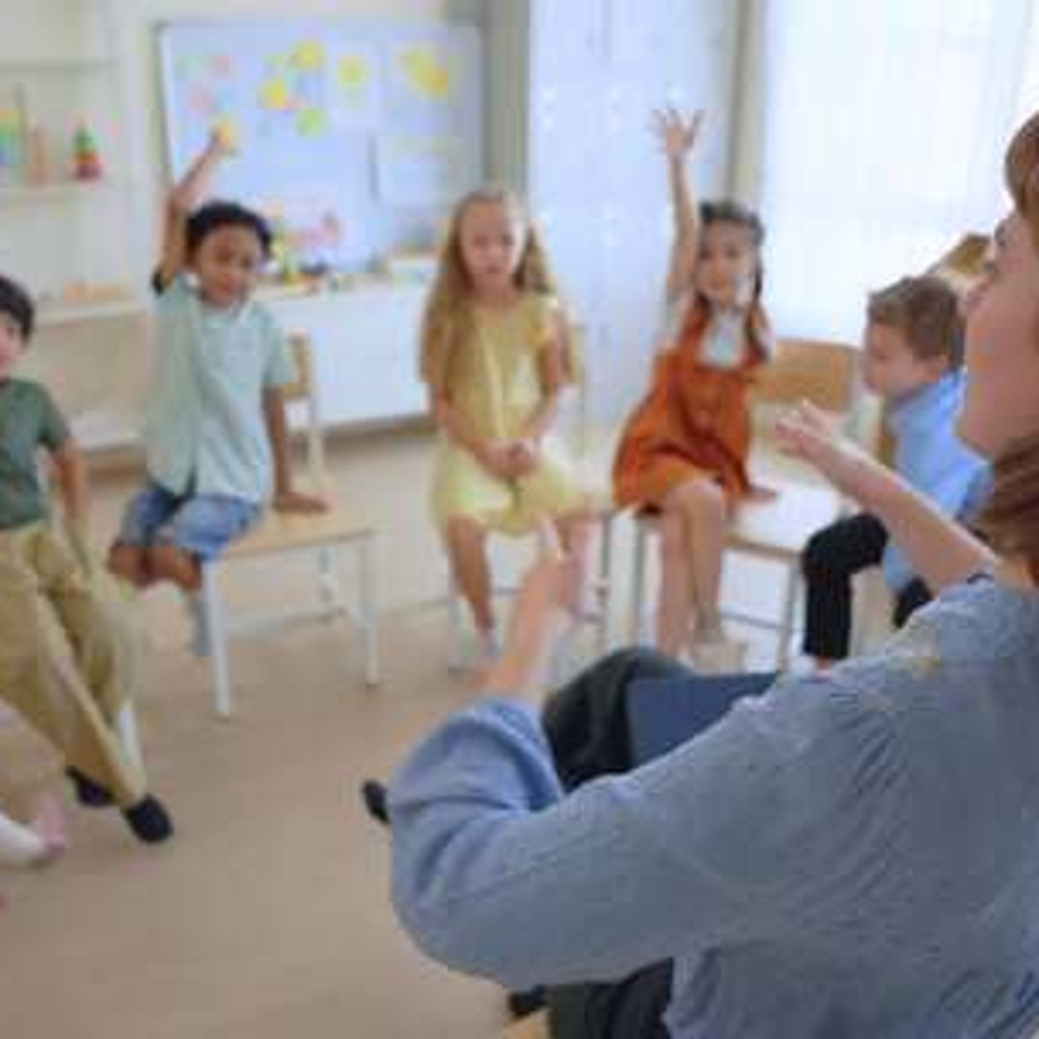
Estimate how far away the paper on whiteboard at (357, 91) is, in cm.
423.8
